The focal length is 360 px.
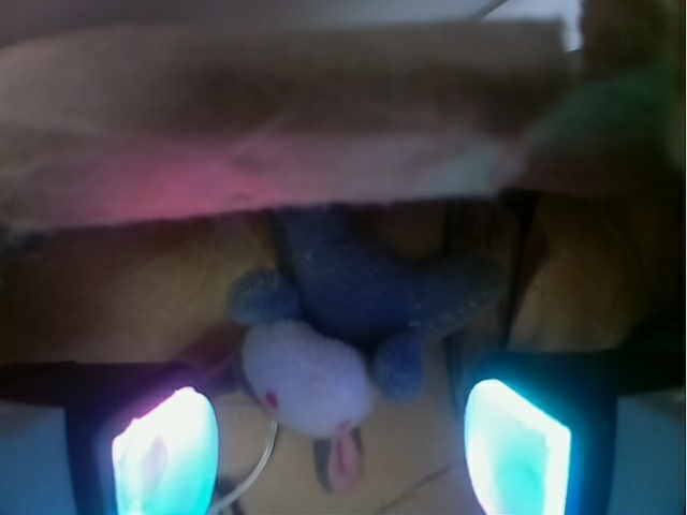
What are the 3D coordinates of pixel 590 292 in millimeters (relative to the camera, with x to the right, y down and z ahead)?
(78, 9, 100)

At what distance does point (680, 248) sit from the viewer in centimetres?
9.2

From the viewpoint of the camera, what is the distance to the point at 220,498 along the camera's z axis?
106 mm

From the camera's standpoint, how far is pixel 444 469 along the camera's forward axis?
0.108 meters

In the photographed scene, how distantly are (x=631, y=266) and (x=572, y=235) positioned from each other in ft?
0.074

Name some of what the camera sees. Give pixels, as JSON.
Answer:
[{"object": "gray animal", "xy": [322, 355]}]

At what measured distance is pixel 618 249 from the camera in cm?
9.9

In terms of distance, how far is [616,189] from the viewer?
0.095 metres

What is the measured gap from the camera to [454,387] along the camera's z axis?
0.105m

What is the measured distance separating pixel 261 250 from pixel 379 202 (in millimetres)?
35

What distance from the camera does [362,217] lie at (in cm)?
9.8

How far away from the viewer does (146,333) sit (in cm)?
9.6

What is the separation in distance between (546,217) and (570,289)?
0.023 m

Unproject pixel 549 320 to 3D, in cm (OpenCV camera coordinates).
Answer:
(6.4, 1.7, 10.0)

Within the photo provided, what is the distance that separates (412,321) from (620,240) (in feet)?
0.233
